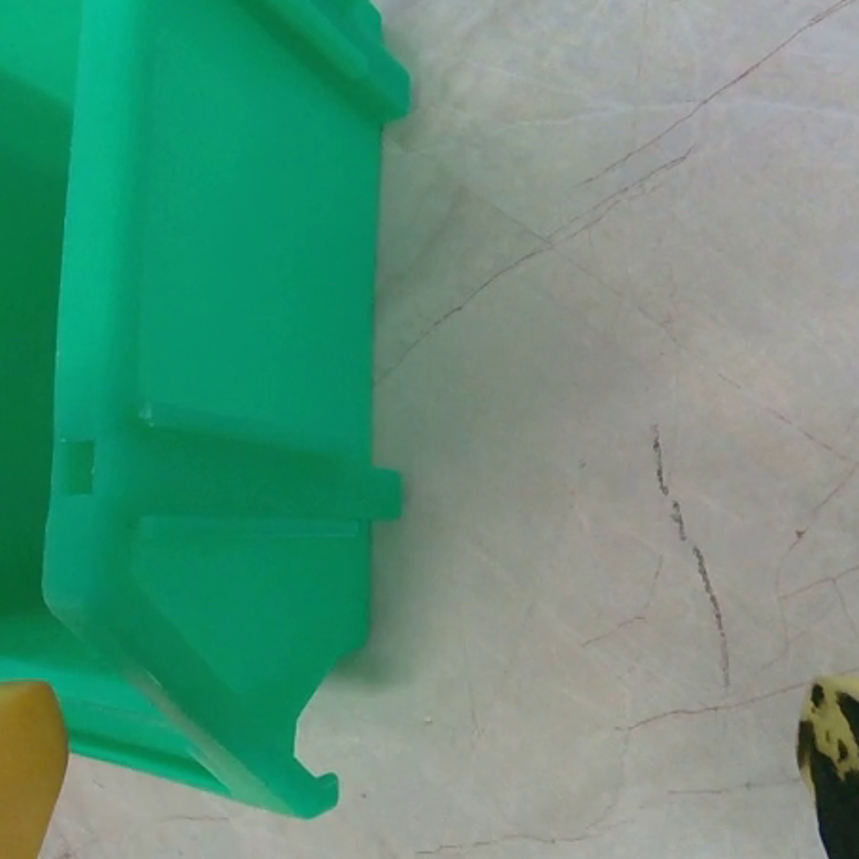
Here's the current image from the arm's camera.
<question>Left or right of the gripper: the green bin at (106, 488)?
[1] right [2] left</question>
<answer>2</answer>
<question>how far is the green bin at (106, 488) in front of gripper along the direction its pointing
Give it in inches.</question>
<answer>0.4 in</answer>
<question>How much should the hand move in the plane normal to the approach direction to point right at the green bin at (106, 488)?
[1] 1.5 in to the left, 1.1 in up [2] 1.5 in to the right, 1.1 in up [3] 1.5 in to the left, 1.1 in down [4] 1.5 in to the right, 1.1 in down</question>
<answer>1</answer>
